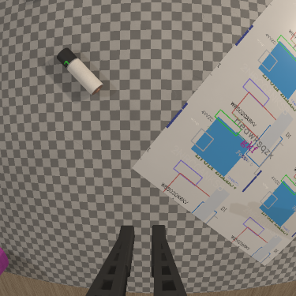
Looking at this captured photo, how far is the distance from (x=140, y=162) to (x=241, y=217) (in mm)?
123

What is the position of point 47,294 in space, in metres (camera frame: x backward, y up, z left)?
(-1.161, -0.918, 0.640)

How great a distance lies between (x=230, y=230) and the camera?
0.231 meters

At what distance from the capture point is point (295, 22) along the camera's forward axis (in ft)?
0.585

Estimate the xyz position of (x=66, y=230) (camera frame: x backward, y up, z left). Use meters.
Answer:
(-0.241, -0.094, 0.093)

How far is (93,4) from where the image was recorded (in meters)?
0.187

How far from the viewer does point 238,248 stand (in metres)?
0.236

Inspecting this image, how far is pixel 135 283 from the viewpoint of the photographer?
0.254 m

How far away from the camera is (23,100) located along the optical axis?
210 millimetres

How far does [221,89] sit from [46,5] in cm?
19.2

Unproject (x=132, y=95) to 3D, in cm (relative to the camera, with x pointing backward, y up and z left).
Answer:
(-20.5, 4.8, 1.4)

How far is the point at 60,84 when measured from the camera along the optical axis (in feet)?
0.674

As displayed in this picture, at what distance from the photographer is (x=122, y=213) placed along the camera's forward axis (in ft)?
0.761

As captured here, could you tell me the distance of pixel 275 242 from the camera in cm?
23.2
